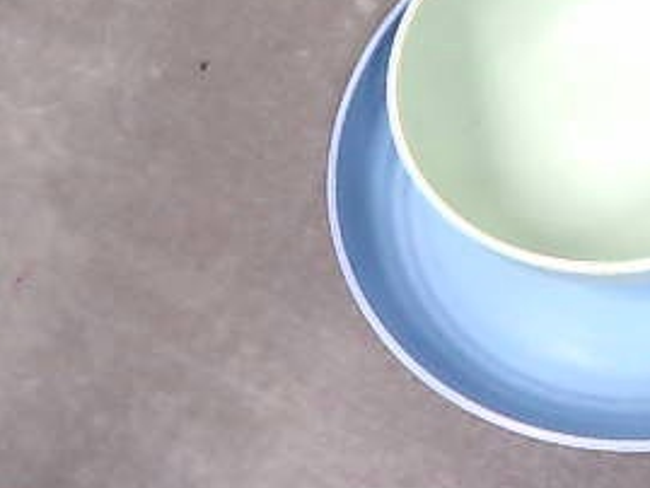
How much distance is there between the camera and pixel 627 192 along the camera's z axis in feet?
1.178

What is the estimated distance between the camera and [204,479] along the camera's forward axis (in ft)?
1.208

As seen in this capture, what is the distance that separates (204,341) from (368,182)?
0.082 meters

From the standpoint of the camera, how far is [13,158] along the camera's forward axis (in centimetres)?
45.4

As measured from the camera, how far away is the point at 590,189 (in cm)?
36.3

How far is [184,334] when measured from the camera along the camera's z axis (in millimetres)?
394

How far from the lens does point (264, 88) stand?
42.8 centimetres

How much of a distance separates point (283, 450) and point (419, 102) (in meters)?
0.124

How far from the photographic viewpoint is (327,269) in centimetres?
38.7

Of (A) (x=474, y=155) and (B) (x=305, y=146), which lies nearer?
(A) (x=474, y=155)

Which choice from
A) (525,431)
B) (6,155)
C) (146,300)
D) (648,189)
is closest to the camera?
(525,431)

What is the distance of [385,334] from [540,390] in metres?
0.051

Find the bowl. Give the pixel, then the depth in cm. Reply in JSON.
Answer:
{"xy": [629, 61], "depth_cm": 38.0}

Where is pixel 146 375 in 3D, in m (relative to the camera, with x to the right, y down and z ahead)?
(-0.064, 0.048, 0.392)

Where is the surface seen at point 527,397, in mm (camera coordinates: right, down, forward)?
(63, 47, 332)

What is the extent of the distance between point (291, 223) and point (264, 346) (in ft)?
0.157

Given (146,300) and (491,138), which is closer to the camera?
(491,138)

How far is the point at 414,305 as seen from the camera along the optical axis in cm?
35.5
